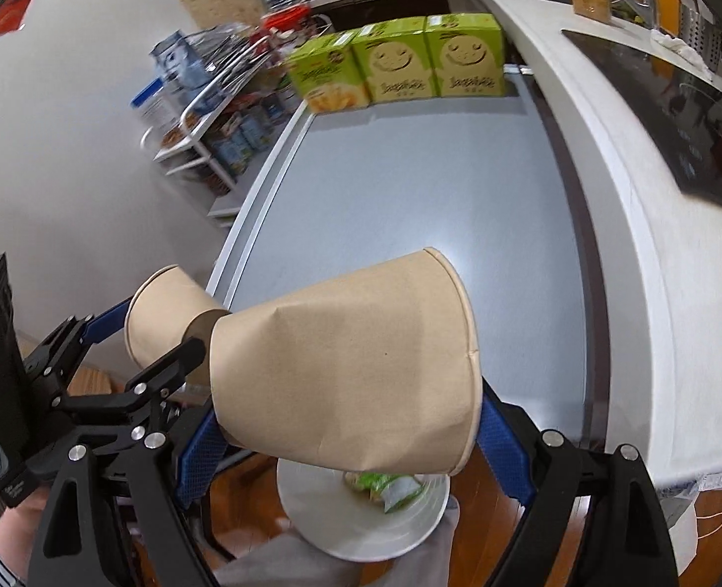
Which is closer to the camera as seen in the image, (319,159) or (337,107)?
(319,159)

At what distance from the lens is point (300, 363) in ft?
0.302

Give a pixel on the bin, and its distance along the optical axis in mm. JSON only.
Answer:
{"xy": [320, 525], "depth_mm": 401}

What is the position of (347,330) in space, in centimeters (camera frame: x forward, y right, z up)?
(9.4, -0.4, -1.2)

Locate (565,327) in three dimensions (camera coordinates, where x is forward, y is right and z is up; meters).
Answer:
(0.201, 0.161, -0.026)

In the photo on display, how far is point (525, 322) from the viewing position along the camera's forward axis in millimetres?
215

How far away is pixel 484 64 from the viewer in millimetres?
302

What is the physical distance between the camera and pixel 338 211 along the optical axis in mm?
327

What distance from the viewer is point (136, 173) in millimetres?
563

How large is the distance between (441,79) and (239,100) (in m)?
0.618

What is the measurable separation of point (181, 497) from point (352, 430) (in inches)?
2.21

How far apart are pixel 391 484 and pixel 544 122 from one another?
673 mm

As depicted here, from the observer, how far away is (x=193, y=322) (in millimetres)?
158

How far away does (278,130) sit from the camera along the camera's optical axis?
35.09 inches

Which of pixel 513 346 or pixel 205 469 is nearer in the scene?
pixel 205 469

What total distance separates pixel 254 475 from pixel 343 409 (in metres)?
1.116

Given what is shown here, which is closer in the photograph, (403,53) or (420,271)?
(420,271)

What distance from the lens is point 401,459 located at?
9.0 centimetres
